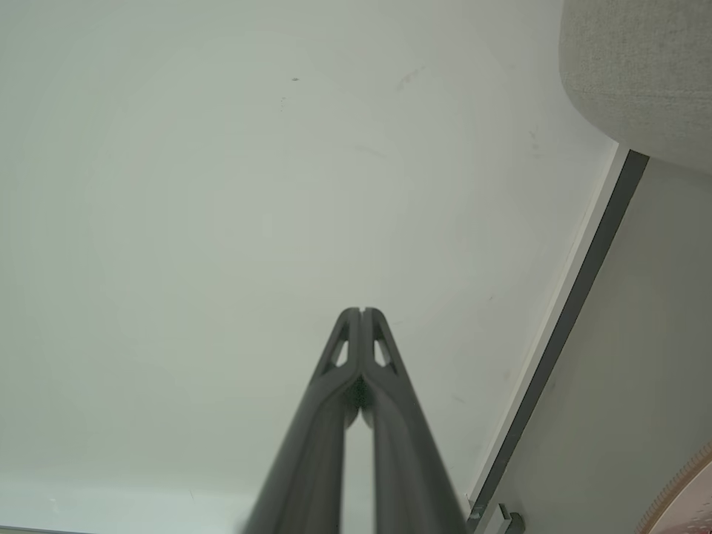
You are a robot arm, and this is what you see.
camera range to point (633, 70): 9 inches.
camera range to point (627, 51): 9 inches.
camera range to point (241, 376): 31 inches.
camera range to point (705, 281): 19 inches.
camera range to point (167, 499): 38 inches.
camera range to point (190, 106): 22 inches.
